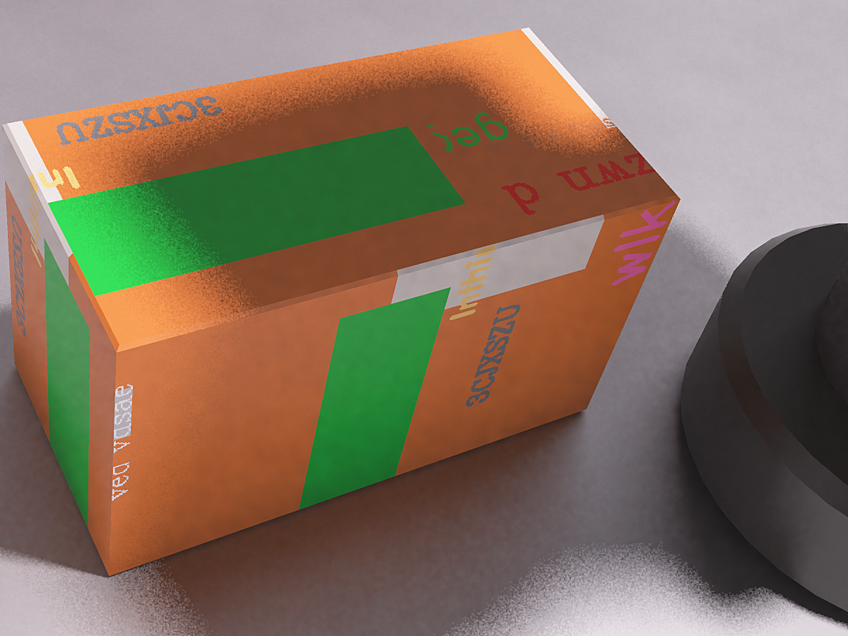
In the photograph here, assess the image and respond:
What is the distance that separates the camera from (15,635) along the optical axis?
0.264 m

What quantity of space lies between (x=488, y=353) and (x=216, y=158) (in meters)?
0.072

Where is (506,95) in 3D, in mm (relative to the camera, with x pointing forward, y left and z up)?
(291, -18, 49)

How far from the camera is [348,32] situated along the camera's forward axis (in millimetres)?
420

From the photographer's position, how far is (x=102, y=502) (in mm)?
264

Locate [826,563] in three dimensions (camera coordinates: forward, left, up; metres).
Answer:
(0.296, -0.089, -0.054)

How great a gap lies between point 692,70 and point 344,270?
0.233 meters

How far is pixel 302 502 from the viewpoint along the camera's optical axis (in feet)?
0.964

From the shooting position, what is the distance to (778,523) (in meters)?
0.300

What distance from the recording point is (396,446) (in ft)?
0.973

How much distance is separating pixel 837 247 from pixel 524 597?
123 millimetres

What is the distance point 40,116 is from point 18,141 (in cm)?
12.0

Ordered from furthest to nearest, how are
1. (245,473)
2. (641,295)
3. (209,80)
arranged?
1. (209,80)
2. (641,295)
3. (245,473)

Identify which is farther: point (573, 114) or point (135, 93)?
point (135, 93)

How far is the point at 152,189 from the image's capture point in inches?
9.88

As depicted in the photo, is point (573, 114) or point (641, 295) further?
point (641, 295)

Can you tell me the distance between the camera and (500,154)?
10.92 inches
